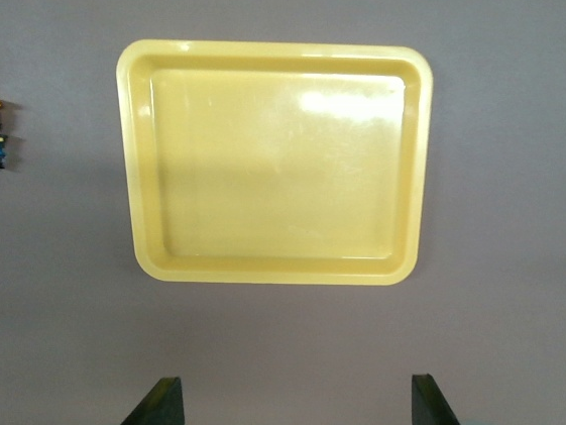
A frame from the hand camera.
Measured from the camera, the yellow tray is 45.5 cm away.
